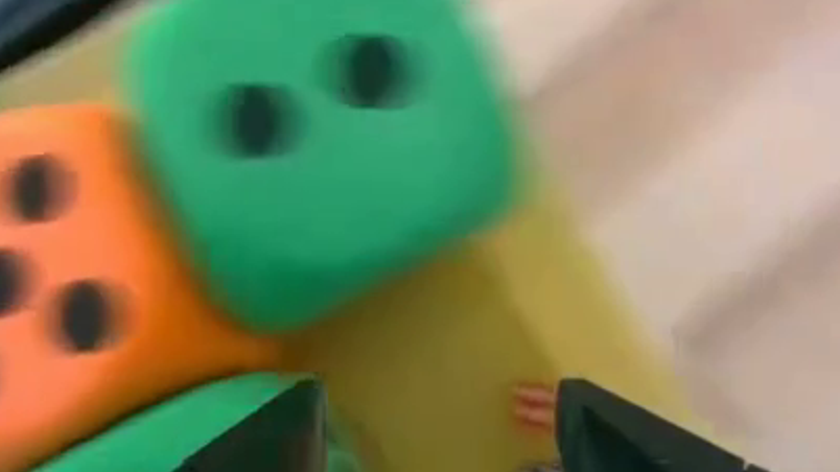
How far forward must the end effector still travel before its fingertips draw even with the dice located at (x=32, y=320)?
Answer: 4 cm
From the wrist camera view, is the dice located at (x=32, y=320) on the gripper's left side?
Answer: Yep
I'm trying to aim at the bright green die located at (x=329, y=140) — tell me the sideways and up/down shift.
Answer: Left 2 cm, up 3 cm
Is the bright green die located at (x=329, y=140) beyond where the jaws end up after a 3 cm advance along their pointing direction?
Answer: Yep
